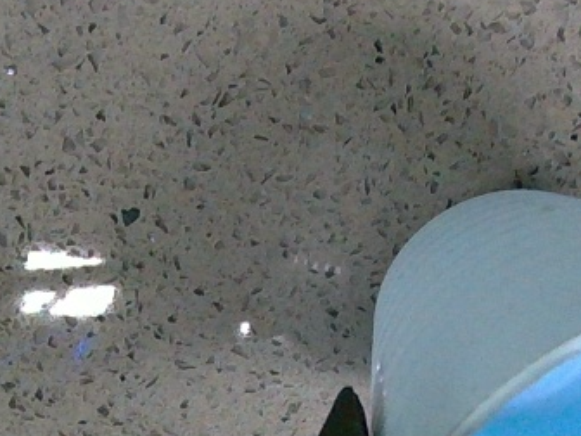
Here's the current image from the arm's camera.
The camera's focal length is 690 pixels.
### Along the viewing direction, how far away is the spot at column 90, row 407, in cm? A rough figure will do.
The spot at column 90, row 407 sits about 15 cm away.

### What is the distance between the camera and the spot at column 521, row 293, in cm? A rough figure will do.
8 cm or so.

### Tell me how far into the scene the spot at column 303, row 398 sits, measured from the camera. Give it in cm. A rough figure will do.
Estimated at 16 cm.

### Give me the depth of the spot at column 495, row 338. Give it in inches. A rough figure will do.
3 in from the camera.

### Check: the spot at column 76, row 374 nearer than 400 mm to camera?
Yes.

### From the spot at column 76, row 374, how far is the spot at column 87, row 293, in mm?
Around 19 mm.

